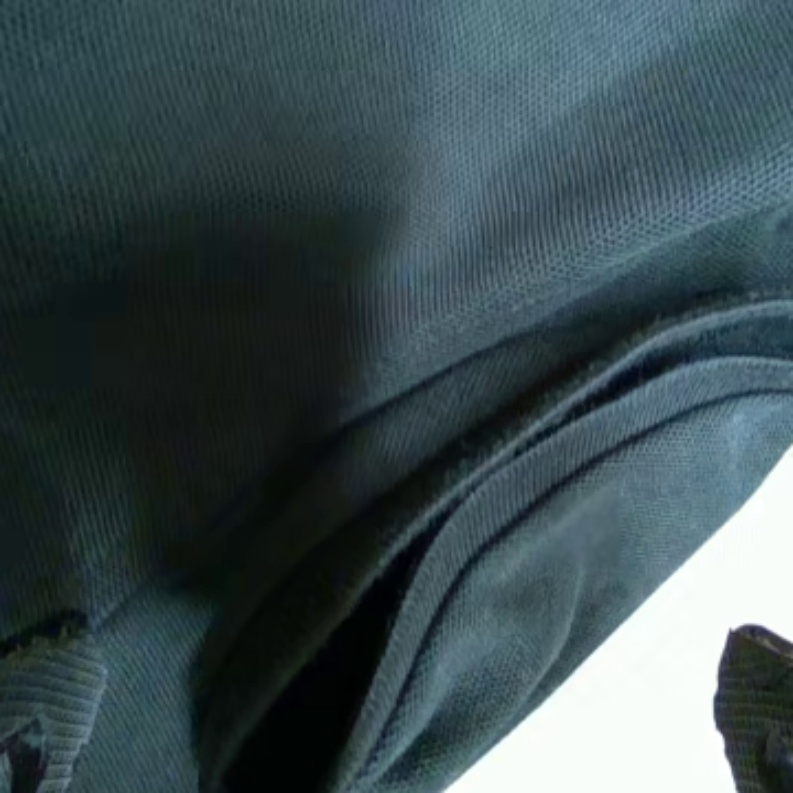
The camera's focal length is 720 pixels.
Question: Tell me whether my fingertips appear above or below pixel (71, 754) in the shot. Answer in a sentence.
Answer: In the shot, the fingertips are above pixel (71, 754).

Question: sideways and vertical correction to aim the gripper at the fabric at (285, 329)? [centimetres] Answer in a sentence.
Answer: In the wrist camera view, aligning the jaws with the fabric at (285, 329) takes a move of 1.5 centimeters to the left and 4.0 centimeters up.

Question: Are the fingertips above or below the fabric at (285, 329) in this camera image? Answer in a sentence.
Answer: In the camera image, the fingertips are below the fabric at (285, 329).

